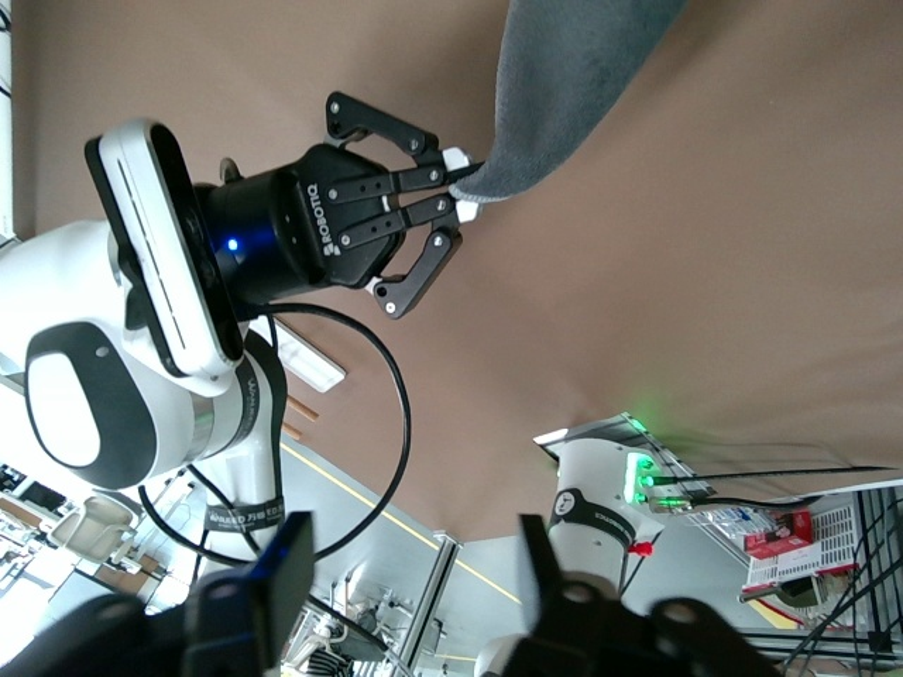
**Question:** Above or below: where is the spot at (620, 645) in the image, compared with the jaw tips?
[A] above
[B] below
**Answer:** [B] below

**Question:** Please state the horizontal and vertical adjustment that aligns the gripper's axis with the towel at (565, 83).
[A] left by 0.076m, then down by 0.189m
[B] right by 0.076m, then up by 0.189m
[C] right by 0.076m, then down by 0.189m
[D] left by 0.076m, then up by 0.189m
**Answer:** [B] right by 0.076m, then up by 0.189m

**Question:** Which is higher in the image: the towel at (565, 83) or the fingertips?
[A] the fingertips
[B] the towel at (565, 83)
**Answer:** [B] the towel at (565, 83)

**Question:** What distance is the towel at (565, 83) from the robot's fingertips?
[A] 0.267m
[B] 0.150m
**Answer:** [A] 0.267m

